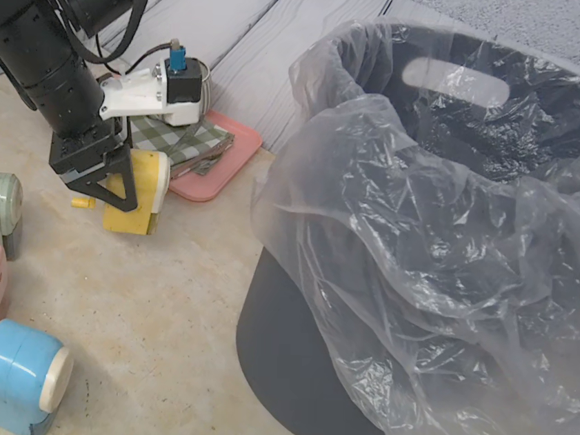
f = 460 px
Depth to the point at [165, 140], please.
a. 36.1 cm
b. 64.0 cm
b. 64.0 cm
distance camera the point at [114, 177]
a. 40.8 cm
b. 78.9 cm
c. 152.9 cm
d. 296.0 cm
a. 40.8 cm
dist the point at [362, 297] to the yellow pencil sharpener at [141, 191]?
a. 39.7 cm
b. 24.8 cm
b. 24.8 cm
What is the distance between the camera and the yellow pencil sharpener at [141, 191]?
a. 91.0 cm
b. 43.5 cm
b. 43.5 cm
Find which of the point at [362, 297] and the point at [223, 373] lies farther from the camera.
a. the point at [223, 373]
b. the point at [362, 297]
a. the point at [223, 373]
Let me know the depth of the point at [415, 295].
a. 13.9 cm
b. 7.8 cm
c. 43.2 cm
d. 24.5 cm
d. 24.5 cm
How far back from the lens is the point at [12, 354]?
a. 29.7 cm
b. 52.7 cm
a. 29.7 cm
